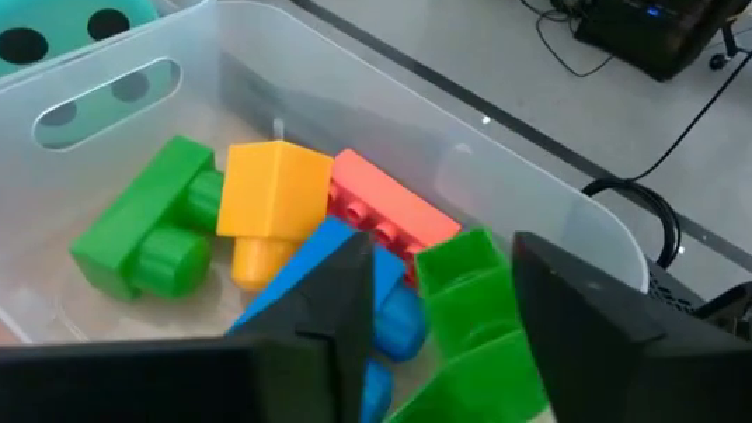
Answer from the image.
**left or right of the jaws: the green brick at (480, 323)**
right

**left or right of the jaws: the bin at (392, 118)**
left

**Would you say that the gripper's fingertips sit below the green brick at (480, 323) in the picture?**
no

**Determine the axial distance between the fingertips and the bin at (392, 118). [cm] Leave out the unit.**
8.6

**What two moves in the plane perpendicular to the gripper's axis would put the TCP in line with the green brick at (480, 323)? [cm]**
right by 1.2; down by 3.4

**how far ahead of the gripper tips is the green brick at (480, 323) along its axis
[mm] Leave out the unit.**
15

